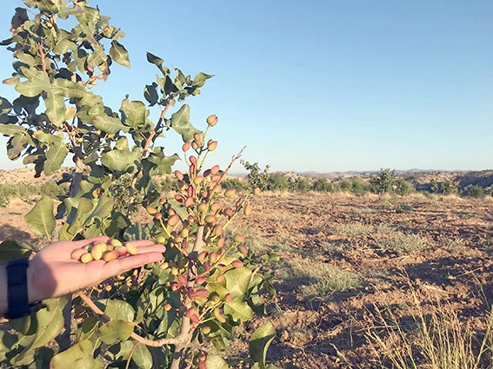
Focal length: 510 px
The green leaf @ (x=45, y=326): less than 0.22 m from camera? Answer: Nope.
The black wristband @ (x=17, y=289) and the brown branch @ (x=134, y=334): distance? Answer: 0.136 m.
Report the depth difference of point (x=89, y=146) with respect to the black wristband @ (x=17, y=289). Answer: 0.289 m.
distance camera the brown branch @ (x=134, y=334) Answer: 0.574 m.
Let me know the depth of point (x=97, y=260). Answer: 0.596 m.
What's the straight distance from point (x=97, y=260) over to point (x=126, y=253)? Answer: 0.034 m.
